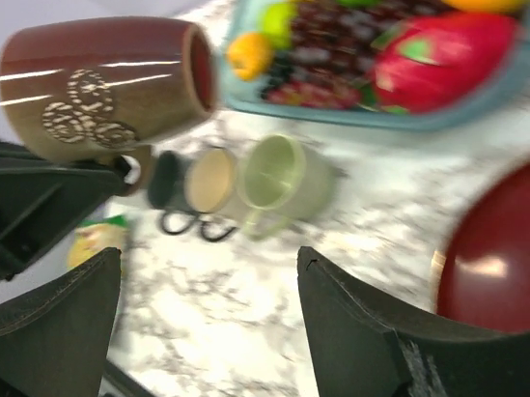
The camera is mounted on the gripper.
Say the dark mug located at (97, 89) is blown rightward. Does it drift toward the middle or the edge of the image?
the middle
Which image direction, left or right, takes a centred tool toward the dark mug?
left
